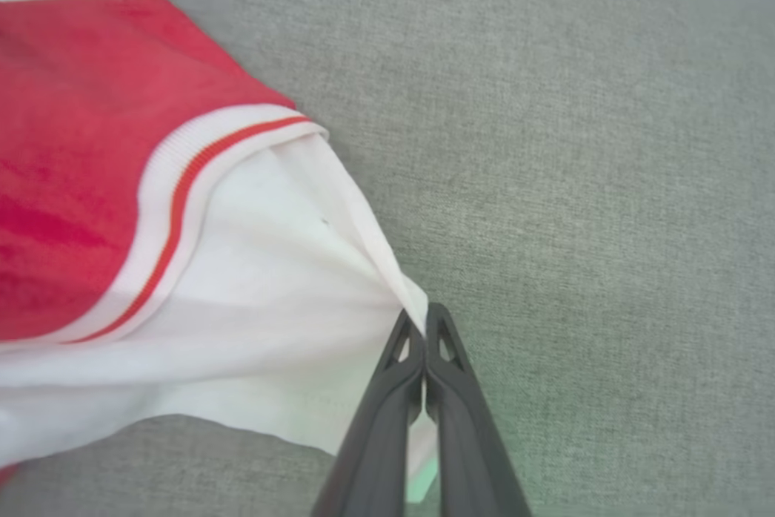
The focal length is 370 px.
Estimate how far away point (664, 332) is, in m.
0.151
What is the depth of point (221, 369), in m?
0.110
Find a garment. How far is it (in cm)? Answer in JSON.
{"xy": [178, 282], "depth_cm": 11.1}
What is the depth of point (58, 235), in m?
0.105
